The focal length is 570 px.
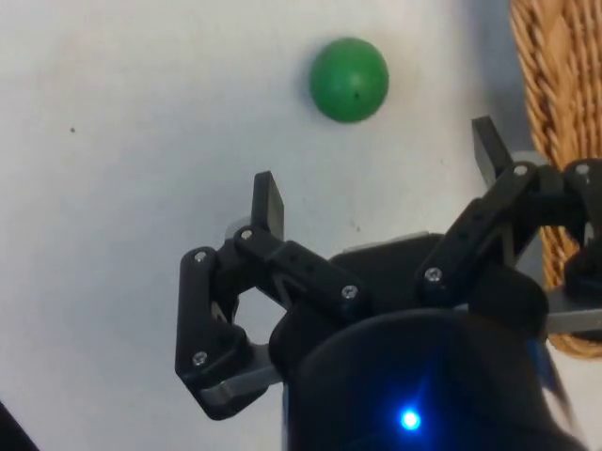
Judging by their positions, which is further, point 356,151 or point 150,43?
point 356,151

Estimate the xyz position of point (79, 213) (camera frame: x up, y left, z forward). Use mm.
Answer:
(15, 150, 386)

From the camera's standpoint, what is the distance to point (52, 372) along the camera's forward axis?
1.574 ft

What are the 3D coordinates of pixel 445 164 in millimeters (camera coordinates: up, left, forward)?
(45, -90, 361)

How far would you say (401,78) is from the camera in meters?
0.329

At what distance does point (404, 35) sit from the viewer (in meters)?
0.315

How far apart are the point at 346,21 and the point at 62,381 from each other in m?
0.372

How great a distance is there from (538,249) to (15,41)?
0.350 metres

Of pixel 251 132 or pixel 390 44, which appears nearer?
pixel 390 44

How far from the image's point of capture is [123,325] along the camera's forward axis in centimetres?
44.7

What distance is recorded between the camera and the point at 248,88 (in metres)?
0.334

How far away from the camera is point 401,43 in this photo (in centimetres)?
31.8

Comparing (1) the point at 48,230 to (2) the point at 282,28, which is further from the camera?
(1) the point at 48,230

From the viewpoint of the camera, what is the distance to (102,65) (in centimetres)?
32.7

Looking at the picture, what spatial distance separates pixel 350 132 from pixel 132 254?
0.582 feet

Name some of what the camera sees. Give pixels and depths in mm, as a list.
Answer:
- small green ball (350, 79): 294 mm

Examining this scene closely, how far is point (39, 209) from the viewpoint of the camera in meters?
0.385

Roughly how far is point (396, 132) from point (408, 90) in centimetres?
2.7
